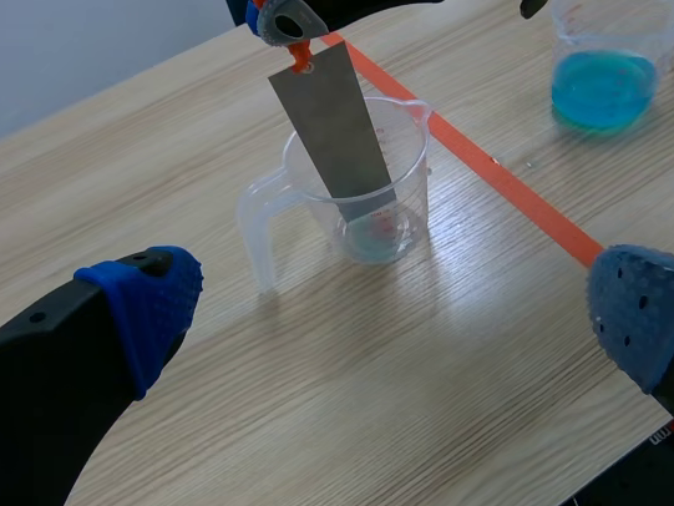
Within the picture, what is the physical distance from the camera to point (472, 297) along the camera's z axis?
321 mm

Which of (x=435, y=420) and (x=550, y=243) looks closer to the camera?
(x=435, y=420)

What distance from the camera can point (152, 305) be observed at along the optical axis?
0.097 metres

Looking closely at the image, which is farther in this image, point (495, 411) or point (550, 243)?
point (550, 243)

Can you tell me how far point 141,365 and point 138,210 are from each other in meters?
0.385

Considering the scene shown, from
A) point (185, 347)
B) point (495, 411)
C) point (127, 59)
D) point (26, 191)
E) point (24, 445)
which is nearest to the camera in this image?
point (24, 445)

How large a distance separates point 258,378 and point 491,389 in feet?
0.485

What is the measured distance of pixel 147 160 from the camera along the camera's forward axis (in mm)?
493

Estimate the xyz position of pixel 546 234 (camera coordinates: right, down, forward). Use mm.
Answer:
(146, -13, 336)

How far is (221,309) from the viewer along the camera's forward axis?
36.4 centimetres

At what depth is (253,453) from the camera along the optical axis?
11.68 inches

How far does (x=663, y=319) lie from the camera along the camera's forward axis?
3.07 inches

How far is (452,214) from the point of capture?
14.38 inches

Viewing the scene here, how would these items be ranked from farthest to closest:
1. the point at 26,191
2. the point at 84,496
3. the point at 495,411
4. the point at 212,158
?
the point at 26,191 > the point at 212,158 > the point at 84,496 > the point at 495,411

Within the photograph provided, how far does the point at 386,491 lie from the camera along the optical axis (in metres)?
0.266

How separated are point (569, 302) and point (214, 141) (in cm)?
35.3

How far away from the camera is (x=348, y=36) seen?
1.795ft

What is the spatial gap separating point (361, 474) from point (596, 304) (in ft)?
0.704

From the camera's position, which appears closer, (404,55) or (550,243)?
(550,243)

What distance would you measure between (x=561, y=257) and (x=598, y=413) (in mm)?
104

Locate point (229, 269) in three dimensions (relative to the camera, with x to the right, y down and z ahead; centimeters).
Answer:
(-8.3, 1.3, 38.5)

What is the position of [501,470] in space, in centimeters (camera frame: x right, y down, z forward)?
(8.8, 11.6, 25.8)

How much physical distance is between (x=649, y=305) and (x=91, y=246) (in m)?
0.446
